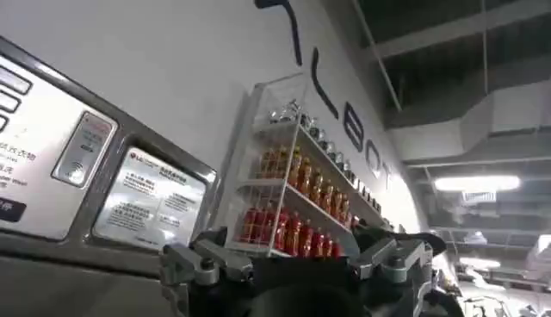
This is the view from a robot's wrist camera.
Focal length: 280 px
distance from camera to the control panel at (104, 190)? approx. 25.1 centimeters
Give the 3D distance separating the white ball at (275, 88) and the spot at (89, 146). I can't find the white ball in this picture.
